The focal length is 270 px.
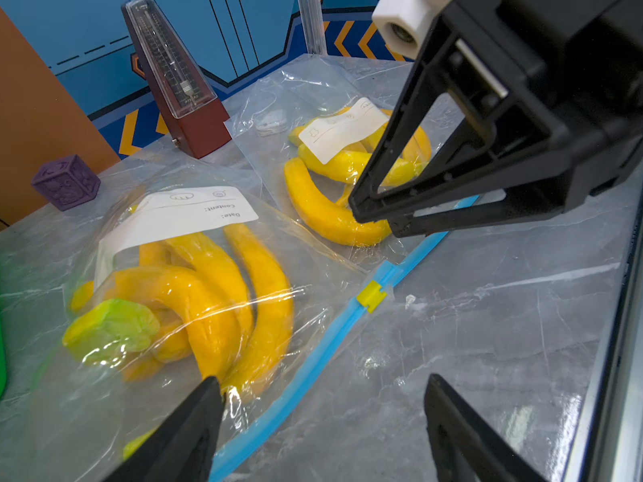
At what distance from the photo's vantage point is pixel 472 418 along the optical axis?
7.2cm

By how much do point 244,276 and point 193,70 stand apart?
0.374 metres

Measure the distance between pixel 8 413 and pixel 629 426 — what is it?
1.545ft

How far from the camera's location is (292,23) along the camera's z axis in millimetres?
719

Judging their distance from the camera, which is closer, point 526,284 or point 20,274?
point 526,284

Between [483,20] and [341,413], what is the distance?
0.723 ft

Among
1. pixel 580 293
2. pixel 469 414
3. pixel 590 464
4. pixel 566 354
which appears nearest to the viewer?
pixel 469 414

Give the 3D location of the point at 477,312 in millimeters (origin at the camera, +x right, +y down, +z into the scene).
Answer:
(128, 55, 221)

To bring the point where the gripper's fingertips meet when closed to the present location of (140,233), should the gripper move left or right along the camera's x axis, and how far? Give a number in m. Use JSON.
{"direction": "left", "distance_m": 0.106}

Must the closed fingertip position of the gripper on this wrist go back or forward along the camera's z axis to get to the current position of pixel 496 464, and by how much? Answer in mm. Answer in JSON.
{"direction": "back", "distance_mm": 37}

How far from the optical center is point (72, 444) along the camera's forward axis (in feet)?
0.712

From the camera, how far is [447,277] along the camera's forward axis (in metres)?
0.245

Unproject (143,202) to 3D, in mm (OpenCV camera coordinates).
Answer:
(-115, -24, 176)

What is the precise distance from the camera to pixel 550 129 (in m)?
0.085

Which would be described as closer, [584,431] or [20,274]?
[584,431]

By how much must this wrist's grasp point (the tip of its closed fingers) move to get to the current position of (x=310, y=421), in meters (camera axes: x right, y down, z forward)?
(-0.009, 0.073, 0.100)

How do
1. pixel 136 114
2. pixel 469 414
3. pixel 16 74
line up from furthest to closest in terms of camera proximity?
1. pixel 136 114
2. pixel 16 74
3. pixel 469 414

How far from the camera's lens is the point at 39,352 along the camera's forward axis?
0.913 ft

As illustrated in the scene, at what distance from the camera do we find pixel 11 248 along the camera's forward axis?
40.4 cm

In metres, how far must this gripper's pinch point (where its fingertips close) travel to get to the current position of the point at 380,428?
0.121

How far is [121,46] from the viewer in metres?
0.487

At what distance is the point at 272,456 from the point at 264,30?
2.629ft

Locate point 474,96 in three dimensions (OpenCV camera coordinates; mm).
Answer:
(61, -54, 106)

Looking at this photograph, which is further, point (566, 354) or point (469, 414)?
point (566, 354)

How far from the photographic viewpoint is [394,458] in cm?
17.4

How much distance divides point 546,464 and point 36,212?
702 mm

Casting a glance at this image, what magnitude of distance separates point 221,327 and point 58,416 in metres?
0.187
